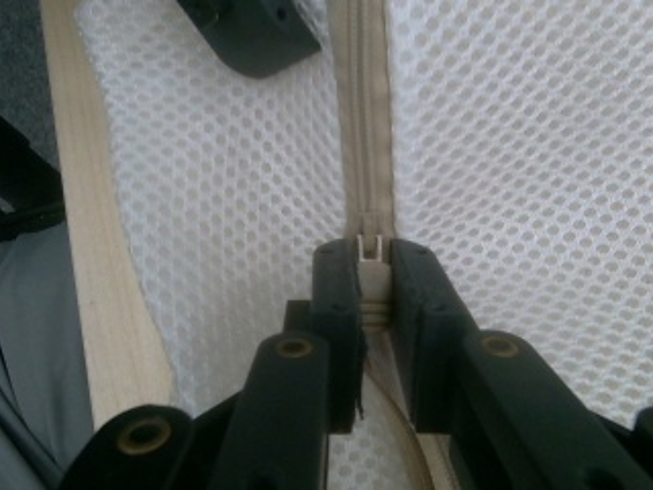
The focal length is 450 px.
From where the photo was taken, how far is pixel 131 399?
0.132 metres

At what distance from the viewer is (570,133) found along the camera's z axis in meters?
0.127

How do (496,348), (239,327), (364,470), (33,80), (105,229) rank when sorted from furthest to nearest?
1. (33,80)
2. (105,229)
3. (239,327)
4. (364,470)
5. (496,348)

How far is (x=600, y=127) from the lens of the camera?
127 mm

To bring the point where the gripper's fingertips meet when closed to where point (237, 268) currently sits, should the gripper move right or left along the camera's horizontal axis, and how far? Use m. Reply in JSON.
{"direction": "left", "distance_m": 0.034}

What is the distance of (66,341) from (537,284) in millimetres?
193

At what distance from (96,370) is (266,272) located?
0.061 metres

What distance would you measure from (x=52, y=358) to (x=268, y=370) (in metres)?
0.178

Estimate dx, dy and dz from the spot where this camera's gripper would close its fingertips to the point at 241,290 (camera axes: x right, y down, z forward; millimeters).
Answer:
(-33, 7, 14)

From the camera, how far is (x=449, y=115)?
12.4cm

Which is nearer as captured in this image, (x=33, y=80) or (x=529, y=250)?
(x=529, y=250)

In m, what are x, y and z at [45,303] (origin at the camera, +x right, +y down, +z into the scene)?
(-0.129, 0.027, 0.203)

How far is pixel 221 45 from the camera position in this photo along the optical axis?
108 mm

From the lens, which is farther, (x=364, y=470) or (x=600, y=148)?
(x=600, y=148)

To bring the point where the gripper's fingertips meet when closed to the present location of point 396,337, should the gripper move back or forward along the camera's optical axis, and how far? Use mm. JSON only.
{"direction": "back", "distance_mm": 24}

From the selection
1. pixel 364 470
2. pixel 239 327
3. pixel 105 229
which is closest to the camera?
pixel 364 470

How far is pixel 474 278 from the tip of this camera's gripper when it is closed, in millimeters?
32

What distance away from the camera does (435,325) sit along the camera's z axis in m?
0.073

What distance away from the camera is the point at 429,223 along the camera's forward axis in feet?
0.362

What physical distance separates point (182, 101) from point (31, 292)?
13.7 centimetres

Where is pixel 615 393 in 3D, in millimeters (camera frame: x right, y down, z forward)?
(67, 34, 102)

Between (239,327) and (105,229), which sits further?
(105,229)

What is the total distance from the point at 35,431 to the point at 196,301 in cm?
12.8

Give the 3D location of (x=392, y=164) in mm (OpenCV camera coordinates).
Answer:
(15, -18, 101)

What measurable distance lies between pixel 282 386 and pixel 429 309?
28 millimetres

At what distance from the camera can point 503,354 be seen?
0.217 ft

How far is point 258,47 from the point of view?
0.110 m
